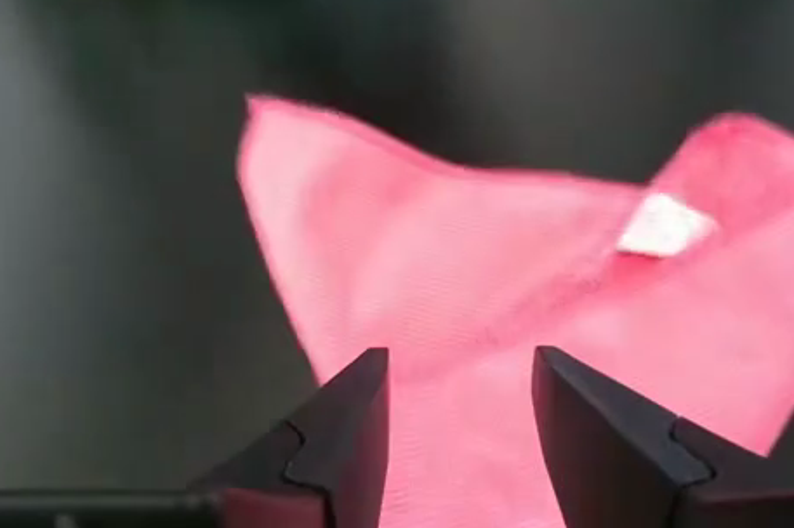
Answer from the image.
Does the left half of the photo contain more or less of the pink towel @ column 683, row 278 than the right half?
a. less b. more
a
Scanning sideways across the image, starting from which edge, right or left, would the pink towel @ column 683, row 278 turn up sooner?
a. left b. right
b
